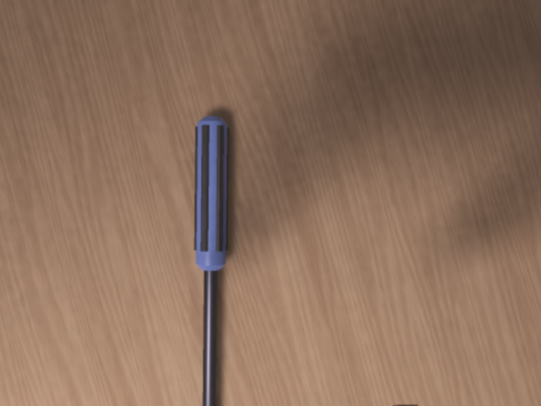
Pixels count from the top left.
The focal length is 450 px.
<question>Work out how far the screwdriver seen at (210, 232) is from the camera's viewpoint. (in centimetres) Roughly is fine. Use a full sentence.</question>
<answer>The distance from the camera to the screwdriver seen at (210, 232) is 22 centimetres.</answer>
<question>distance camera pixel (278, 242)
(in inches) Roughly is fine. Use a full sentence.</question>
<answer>The z-distance from the camera to pixel (278, 242) is 10 inches.</answer>
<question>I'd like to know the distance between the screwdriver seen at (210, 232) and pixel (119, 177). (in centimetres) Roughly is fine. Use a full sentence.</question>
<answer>The Euclidean distance from the screwdriver seen at (210, 232) to pixel (119, 177) measures 6 centimetres.</answer>
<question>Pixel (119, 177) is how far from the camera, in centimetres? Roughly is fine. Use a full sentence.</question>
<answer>From the lens, pixel (119, 177) is about 24 centimetres away.</answer>
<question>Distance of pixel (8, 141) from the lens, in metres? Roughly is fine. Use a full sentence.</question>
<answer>Pixel (8, 141) lies at roughly 0.23 metres from the camera.</answer>
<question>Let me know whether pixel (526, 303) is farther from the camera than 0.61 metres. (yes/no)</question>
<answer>no</answer>
